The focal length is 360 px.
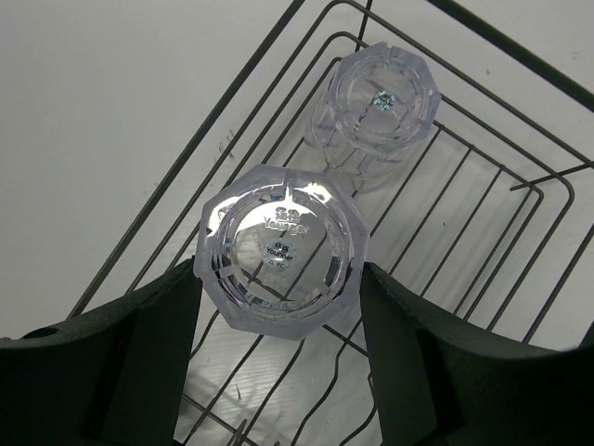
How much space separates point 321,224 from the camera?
140 millimetres

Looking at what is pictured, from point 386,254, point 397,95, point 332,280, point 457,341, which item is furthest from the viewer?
point 386,254

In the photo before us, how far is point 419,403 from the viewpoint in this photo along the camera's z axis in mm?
78

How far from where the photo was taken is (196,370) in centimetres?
31.0

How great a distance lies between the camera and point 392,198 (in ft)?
1.045

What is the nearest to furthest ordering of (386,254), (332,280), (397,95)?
1. (332,280)
2. (397,95)
3. (386,254)

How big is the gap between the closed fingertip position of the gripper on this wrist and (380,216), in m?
0.186

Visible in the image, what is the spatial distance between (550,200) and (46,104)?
46.3cm

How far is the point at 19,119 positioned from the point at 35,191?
6.9 centimetres

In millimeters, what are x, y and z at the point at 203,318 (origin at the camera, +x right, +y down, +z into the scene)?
(-80, 80, 314)

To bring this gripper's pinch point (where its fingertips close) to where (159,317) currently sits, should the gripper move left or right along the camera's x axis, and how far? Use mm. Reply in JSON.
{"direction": "left", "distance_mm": 31}

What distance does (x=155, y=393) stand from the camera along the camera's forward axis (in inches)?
3.80

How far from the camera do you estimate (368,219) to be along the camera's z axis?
0.317 m

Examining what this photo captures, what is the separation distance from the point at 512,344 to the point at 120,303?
3.67 inches

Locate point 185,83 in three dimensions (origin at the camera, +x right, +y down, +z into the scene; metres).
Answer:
(-0.100, -0.129, 0.327)

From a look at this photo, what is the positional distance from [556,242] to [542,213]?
0.029 metres

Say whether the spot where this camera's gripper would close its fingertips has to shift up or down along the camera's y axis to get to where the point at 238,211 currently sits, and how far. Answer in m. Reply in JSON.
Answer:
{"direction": "up", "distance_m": 0.023}

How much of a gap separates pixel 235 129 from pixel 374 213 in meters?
0.143

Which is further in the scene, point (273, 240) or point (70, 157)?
point (70, 157)

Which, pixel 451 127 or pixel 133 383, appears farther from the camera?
pixel 451 127

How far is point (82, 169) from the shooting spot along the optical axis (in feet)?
1.054

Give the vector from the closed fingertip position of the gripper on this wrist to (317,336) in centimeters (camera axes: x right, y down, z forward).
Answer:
(2.5, 7.8, 16.4)

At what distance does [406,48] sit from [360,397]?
0.314 m

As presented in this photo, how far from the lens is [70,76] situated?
1.072ft

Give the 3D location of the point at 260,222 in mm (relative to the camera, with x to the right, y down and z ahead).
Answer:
(-14, -1, 140)

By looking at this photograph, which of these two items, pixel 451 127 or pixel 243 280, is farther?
pixel 451 127

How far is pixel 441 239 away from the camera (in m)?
0.318
